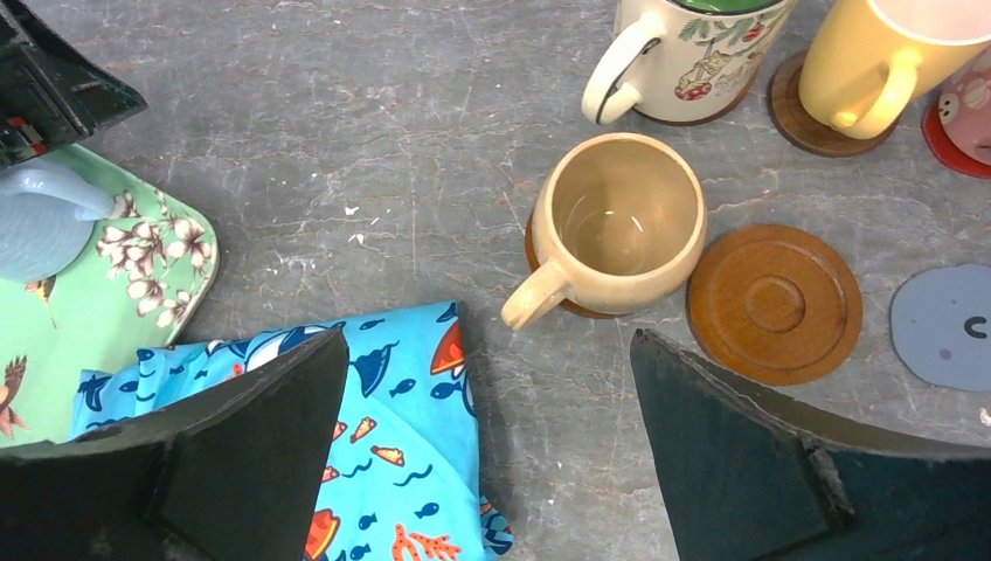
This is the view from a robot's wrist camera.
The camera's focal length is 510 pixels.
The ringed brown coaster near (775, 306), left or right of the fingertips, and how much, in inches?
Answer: right 7.5
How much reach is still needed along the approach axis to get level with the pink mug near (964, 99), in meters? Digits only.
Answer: 0.219
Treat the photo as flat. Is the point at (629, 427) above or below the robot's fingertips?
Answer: below
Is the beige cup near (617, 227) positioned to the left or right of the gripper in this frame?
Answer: right
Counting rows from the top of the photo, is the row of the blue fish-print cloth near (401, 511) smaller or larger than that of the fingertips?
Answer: larger
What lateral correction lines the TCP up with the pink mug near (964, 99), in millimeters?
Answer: right 310
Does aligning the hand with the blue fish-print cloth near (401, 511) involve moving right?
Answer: no
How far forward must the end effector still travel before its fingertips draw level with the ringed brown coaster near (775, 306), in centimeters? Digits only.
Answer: 11.9
